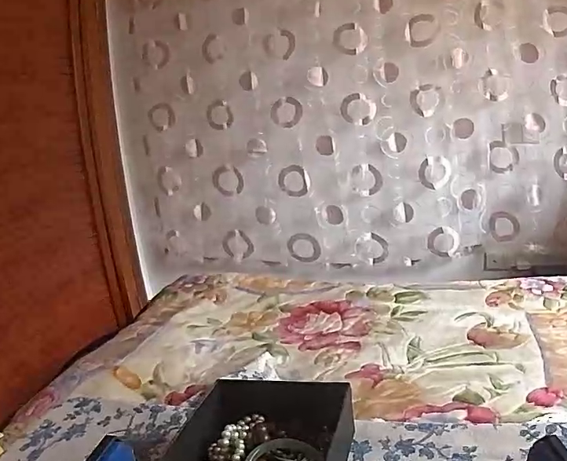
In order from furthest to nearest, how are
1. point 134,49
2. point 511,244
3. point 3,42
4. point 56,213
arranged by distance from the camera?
point 134,49, point 511,244, point 56,213, point 3,42

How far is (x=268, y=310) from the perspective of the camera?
4.684ft

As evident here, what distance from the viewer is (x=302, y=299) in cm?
146.2

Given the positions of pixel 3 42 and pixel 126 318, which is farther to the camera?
pixel 126 318

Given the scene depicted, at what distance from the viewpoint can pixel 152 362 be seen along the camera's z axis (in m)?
1.108

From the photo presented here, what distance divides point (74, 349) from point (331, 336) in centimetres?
72.8

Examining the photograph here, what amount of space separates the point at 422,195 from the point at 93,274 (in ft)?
4.624

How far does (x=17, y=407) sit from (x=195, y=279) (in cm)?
76.2

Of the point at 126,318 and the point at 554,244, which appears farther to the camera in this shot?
the point at 554,244

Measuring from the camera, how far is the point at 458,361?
39.37 inches

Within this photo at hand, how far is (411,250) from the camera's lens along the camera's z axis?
2.162 meters

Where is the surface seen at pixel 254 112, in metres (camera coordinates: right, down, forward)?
(-0.137, -0.547, 2.200)

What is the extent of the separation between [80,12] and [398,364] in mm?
1367

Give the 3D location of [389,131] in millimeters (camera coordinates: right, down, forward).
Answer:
(453, -443, 2068)

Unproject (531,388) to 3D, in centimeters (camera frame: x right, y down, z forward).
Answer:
(49.5, 30.5, 84.0)

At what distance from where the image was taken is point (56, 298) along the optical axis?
4.015 feet

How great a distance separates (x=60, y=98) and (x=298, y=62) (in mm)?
1142

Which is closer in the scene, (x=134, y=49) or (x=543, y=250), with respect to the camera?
(x=543, y=250)

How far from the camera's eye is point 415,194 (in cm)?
210.1

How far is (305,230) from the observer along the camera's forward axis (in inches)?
89.36

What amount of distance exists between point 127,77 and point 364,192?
1.325 m

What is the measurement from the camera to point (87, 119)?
4.522 feet

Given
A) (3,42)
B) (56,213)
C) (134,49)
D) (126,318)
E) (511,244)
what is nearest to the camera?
(3,42)
